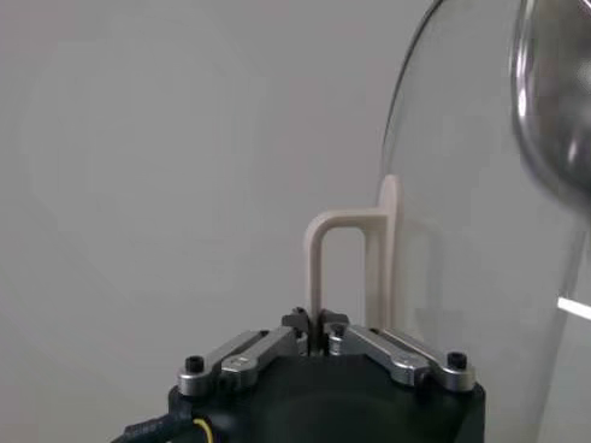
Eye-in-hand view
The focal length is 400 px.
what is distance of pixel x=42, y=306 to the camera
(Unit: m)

It's about 0.601 metres away.

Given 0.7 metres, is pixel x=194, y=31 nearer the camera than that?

Yes

